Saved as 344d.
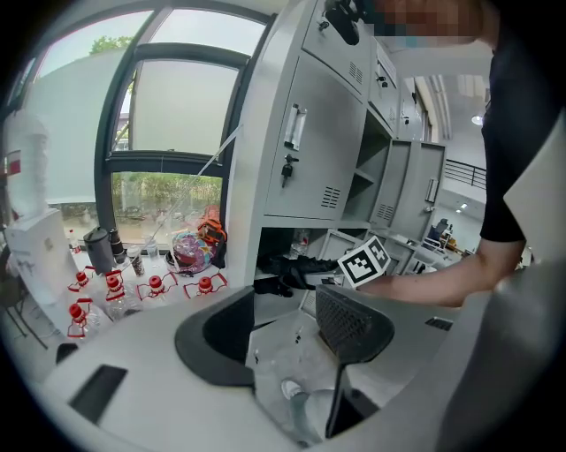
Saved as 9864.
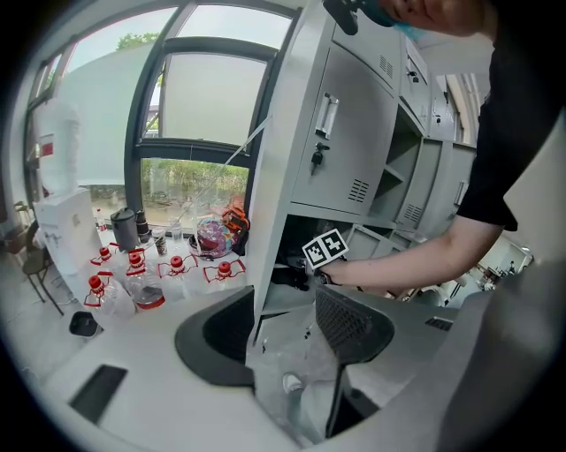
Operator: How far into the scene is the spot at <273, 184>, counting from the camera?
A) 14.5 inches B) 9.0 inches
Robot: A
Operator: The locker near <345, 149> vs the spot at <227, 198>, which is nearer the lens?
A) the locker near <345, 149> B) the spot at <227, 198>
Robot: A
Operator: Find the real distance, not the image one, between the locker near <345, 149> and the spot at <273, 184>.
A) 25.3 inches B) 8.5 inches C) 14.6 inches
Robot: B
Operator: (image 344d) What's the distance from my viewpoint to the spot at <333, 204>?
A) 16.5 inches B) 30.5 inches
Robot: A
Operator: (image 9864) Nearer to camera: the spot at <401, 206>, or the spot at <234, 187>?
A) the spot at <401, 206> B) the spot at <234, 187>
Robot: A
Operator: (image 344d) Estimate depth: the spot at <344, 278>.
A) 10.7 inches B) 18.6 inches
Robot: A
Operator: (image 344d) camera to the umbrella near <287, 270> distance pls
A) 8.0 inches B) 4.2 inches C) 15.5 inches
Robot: C
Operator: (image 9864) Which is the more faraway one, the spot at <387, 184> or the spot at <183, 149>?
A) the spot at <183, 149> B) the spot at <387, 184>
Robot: A
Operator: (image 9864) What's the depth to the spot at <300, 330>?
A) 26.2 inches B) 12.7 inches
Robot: A
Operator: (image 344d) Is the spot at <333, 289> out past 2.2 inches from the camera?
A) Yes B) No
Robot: A
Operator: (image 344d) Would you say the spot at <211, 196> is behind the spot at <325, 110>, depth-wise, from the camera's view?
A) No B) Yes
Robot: B
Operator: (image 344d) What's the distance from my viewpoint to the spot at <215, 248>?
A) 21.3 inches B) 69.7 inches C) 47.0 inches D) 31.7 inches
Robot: D
